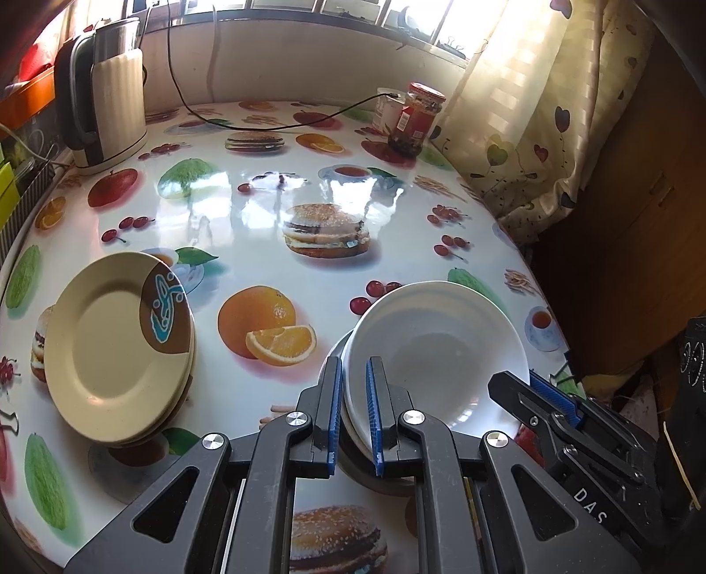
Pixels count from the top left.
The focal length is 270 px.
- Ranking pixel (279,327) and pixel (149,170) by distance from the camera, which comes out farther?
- Pixel (149,170).
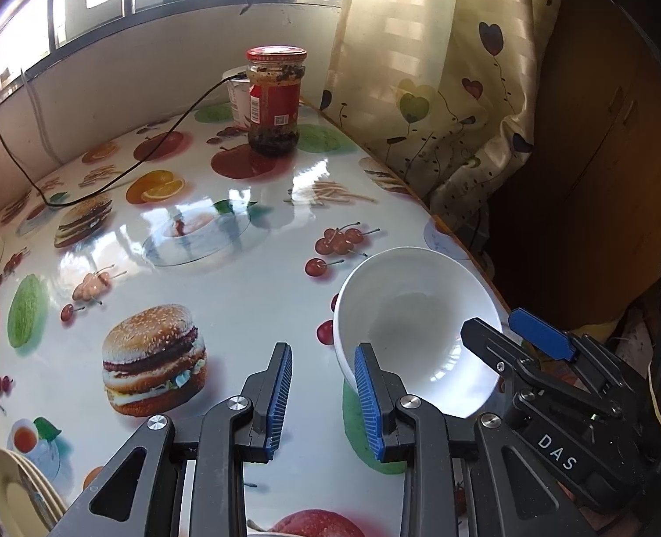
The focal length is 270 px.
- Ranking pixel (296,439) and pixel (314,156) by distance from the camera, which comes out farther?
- Pixel (314,156).
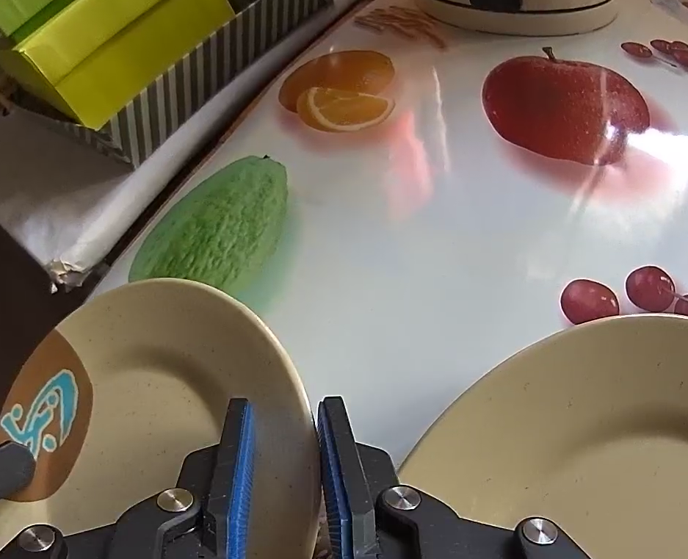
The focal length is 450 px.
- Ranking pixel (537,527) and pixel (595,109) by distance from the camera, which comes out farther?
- Pixel (595,109).
